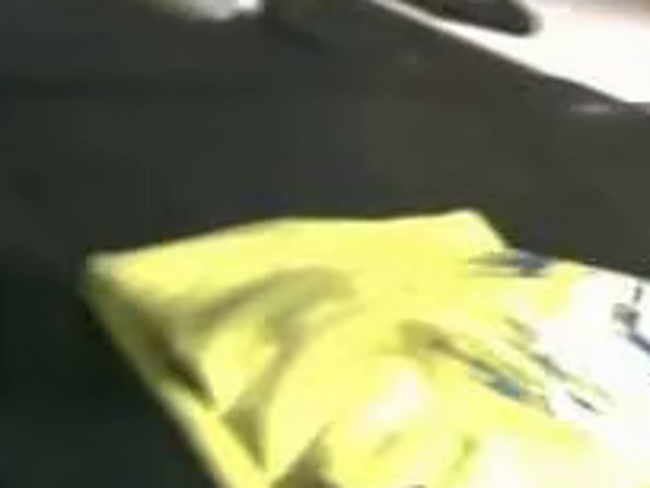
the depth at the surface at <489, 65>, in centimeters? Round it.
97 centimeters.
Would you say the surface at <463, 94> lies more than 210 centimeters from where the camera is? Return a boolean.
False
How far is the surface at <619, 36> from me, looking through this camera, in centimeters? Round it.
127 centimeters.
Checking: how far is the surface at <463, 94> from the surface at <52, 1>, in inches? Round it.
16 inches.
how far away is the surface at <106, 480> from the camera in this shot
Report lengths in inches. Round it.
14 inches.
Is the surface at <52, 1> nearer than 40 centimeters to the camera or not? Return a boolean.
False
